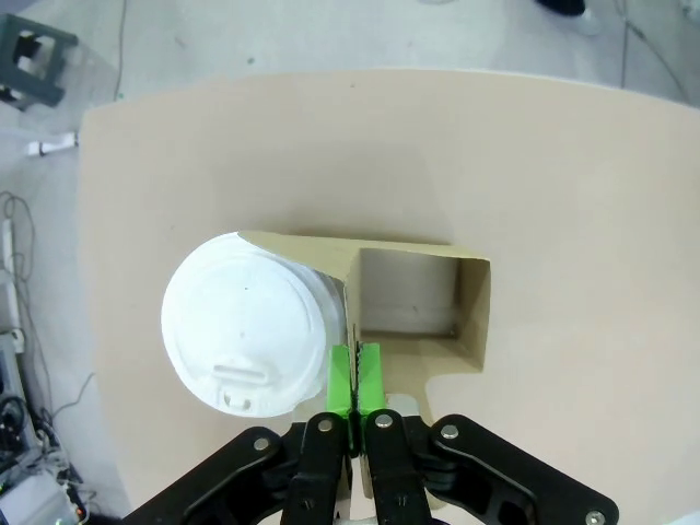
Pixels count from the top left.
**As seen in the photo, which lies farther from the camera: the surface at (37,59) or the surface at (155,283)?**
The surface at (37,59).

**What depth would a depth sensor at the camera report for the surface at (116,82) (cm)? A rough figure will do. Don't use digits.**
One hundred thirty-one centimetres.

**So how far away from us is the surface at (27,129) in this picture (cm)? A rough figure will do. Don't use digits.**
One hundred thirty-seven centimetres.

**Estimate how far from the lens the surface at (203,60) is. Measure in cm. A rough figure will do. Don't use digits.**
One hundred twenty-eight centimetres.

**camera to the surface at (49,138) distance pls
Measure in cm. A rough figure will do. Don't use digits.**
One hundred thirty-two centimetres.

**the depth at the surface at (51,202) (cm)? A rough figure will do. Don't use digits.**
One hundred thirty-seven centimetres.

